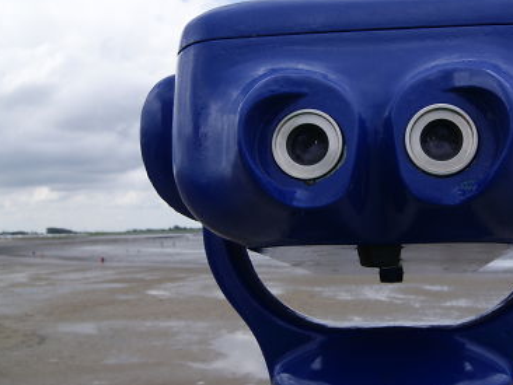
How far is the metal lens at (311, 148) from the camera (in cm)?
31.6
